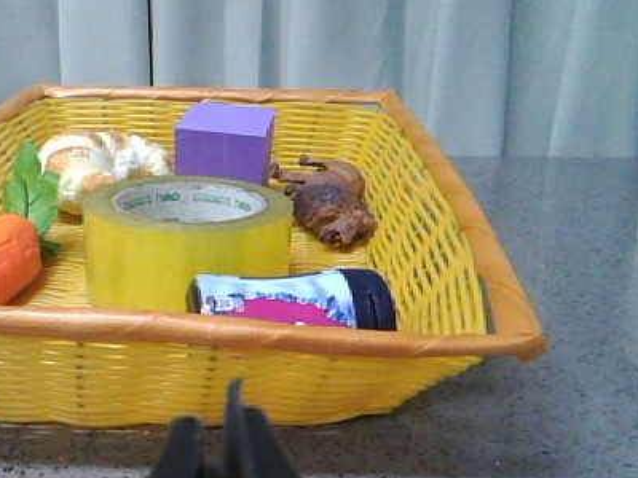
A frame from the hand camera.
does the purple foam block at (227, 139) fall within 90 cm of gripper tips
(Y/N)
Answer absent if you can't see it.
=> Y
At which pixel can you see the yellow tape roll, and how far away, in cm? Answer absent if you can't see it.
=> (185, 238), 36 cm
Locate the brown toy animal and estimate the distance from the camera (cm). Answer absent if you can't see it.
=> (330, 198), 48 cm
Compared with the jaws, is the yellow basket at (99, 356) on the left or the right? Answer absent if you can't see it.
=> left
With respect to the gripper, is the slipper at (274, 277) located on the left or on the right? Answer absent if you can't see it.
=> absent
